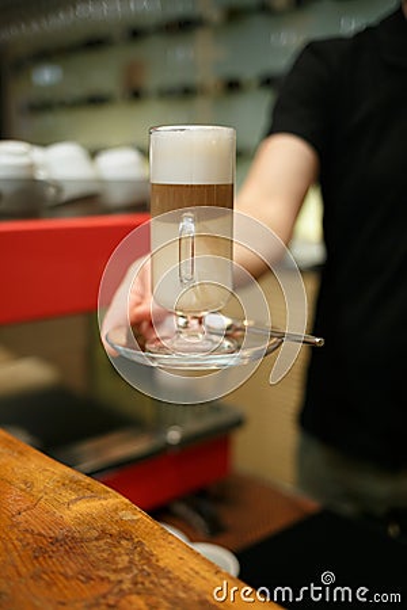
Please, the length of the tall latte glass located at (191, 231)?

around 15.9 centimeters

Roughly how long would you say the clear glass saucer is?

around 12.0 centimeters

